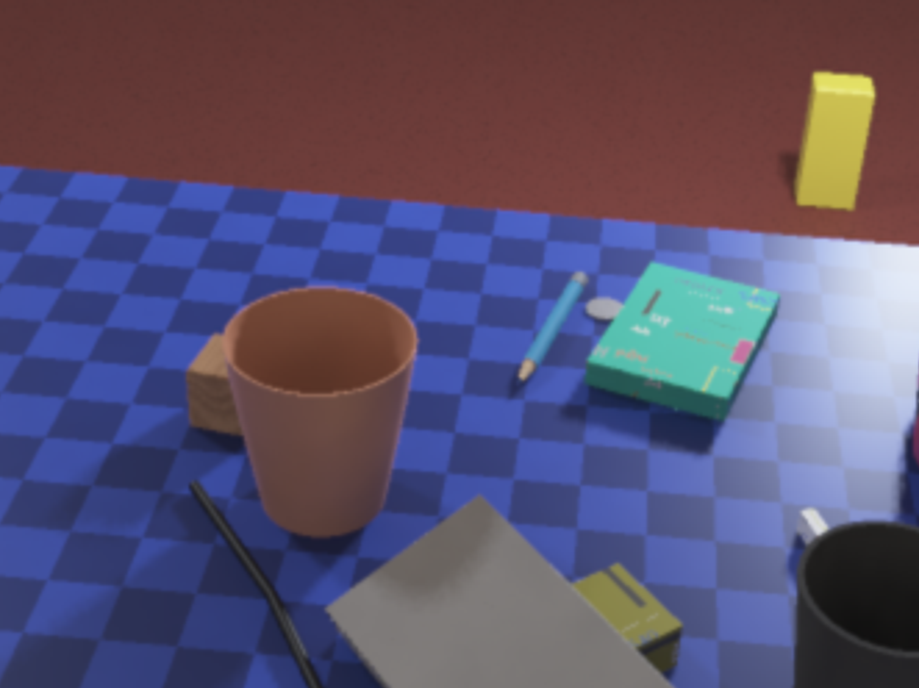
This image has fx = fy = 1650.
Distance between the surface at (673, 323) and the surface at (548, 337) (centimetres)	7.9 cm
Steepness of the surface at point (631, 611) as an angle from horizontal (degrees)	0°
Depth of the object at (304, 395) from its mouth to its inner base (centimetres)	10.2 cm
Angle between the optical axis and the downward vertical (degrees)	56°
